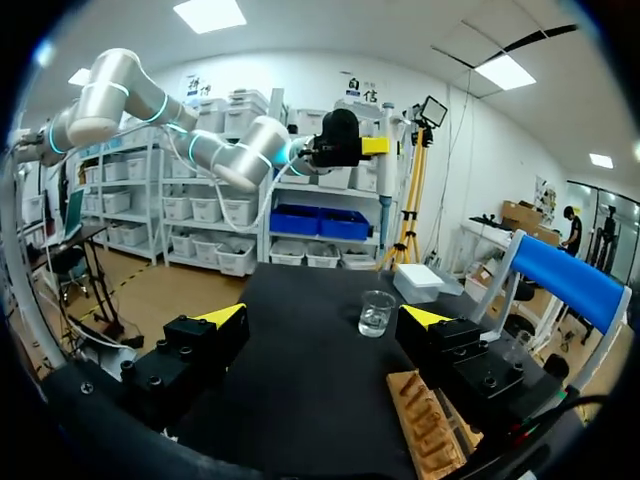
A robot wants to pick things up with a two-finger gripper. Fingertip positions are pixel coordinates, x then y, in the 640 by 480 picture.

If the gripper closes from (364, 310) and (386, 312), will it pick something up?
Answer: No

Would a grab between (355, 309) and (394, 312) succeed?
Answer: Yes

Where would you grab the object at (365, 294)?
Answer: [[354, 306], [396, 316]]

